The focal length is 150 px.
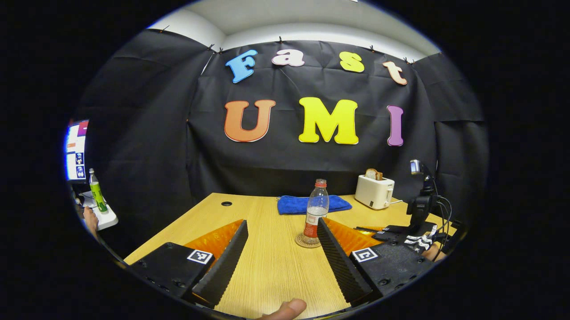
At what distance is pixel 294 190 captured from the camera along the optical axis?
0.75 metres

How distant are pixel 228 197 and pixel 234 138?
0.36m

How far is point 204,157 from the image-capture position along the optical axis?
0.74 meters

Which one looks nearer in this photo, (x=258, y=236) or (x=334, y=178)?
(x=258, y=236)

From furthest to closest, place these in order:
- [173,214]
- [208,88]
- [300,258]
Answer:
1. [208,88]
2. [173,214]
3. [300,258]

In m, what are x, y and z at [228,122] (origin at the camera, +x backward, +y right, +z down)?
(-0.726, -0.312, -0.259)

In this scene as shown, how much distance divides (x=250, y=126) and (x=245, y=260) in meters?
0.68

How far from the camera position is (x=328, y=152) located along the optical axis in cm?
71.4

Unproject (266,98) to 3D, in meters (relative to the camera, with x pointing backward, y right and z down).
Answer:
(-0.733, -0.100, -0.419)

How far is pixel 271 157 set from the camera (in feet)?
2.37

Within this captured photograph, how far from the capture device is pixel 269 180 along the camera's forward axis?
0.74 meters

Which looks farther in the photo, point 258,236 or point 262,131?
point 262,131

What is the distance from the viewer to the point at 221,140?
721 millimetres

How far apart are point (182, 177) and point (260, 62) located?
0.96 metres

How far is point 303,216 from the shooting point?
51.7 centimetres

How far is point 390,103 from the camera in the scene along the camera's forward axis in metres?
0.67

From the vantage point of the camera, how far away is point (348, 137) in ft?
2.32

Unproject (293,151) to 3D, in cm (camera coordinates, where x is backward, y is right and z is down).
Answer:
(-72.1, 4.5, -6.5)

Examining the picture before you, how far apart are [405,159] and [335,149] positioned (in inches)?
19.64

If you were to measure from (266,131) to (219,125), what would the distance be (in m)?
0.28

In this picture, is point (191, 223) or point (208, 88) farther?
point (208, 88)

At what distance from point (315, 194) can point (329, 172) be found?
0.43 m

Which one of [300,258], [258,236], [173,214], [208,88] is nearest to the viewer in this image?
[300,258]
